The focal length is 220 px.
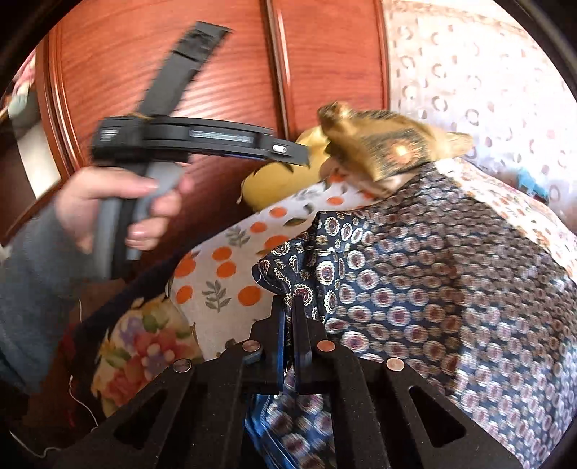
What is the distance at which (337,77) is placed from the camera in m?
0.681

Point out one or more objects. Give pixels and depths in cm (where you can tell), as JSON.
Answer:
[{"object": "floral cushion", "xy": [144, 346]}, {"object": "navy patterned cloth", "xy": [415, 274], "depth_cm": 14.5}]

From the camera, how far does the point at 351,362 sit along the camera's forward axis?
6.9 cm

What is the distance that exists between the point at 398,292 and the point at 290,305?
0.254 feet

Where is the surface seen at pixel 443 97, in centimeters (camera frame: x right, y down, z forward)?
(125.3, -120.4, 119.0)

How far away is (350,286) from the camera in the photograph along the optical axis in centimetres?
14.8

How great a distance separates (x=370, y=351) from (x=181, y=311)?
0.139 m

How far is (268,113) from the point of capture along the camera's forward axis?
0.652m

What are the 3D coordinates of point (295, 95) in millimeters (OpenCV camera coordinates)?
(25, -497, 627)

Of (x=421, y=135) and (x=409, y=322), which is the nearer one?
(x=409, y=322)

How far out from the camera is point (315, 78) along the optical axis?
632 millimetres

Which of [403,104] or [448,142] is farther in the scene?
[403,104]

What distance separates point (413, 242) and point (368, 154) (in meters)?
0.109

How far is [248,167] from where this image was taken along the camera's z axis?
0.689m

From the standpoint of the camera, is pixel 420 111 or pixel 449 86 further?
pixel 420 111

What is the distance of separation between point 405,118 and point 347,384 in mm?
312

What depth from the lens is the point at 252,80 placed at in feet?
1.816

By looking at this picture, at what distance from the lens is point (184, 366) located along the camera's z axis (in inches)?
2.58
